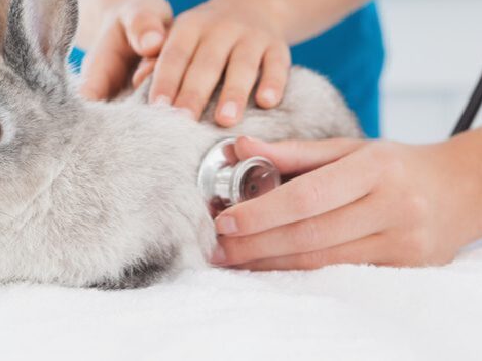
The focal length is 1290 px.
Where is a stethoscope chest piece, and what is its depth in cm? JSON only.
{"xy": [234, 174], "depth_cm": 66.4}
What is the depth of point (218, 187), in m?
0.673
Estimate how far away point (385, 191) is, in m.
0.670
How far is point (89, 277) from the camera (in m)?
0.630
